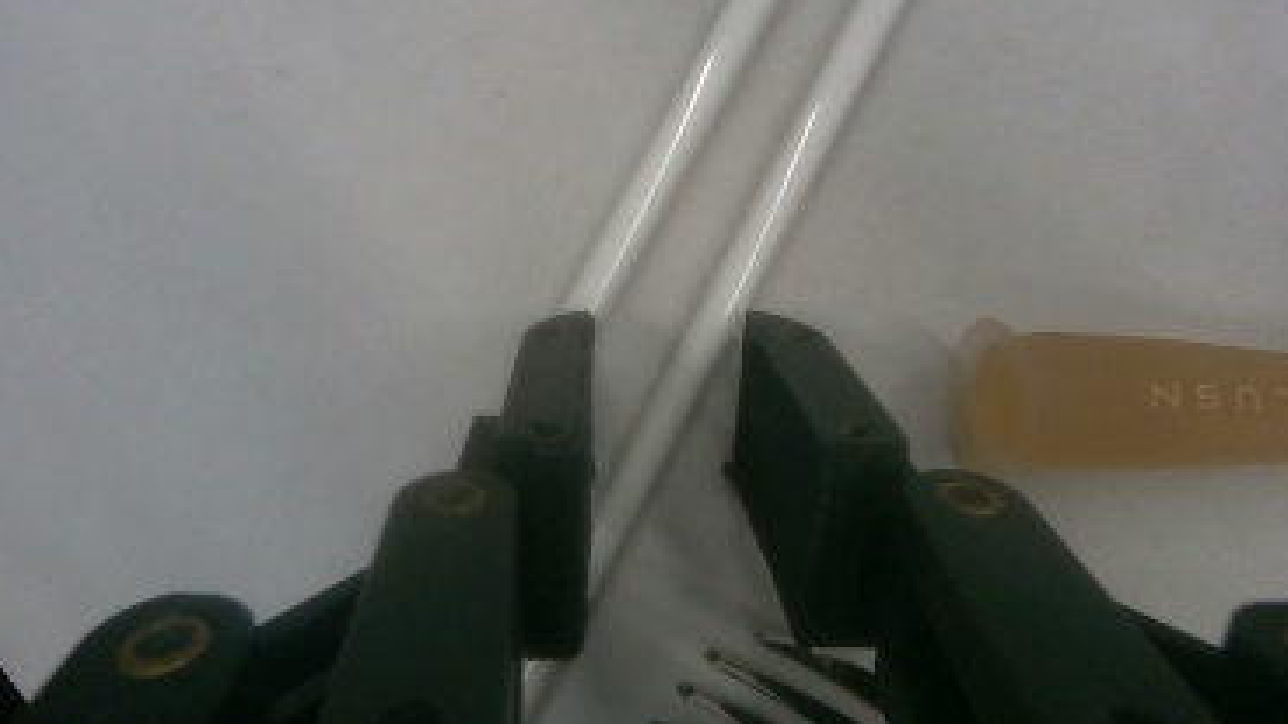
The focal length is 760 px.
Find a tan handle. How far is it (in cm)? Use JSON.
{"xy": [1069, 400], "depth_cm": 9.5}
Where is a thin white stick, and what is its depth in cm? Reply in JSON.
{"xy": [705, 89], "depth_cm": 11.7}
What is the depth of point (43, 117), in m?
0.12
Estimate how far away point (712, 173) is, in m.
0.12
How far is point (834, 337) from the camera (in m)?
0.11
